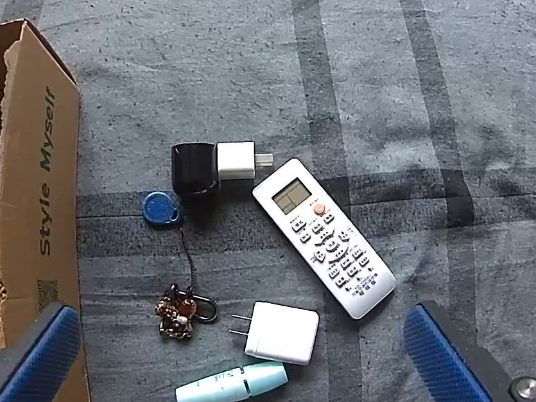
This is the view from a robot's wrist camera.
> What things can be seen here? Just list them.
Remote, charger, adapter, blue tag, trinket, highlighter-like tube, cardboard box, gray fabric
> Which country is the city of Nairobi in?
Nairobi is in Kenya.
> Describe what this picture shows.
A gripper's blue-padded fingers are over a gray patterned cloth with a few small electronics and other items scattered on it, next to a cardboard box.
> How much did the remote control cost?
The photo can't tell us what the remote cost.
> How far should the jaws open to grab the white remote at column 324, row 240? Roughly is fine.
0.05 metres
